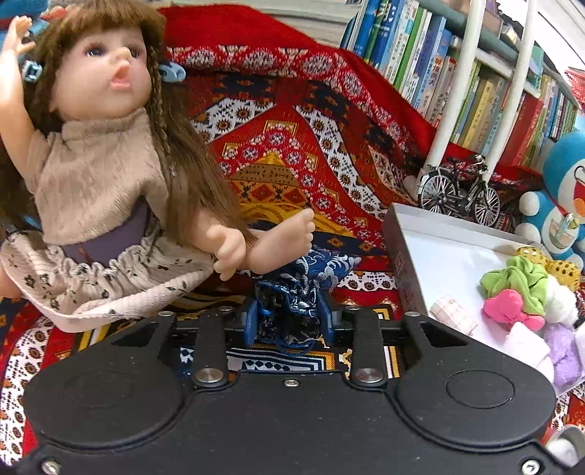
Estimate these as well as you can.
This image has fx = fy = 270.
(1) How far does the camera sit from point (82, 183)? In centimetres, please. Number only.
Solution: 12.0
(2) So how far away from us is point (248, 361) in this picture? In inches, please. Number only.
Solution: 6.0
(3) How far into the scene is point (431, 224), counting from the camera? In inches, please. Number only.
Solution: 10.9
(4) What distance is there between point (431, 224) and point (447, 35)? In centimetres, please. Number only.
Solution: 25.2
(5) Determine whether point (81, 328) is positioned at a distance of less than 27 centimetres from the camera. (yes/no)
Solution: Yes
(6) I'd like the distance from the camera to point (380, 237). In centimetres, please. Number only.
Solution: 27.8
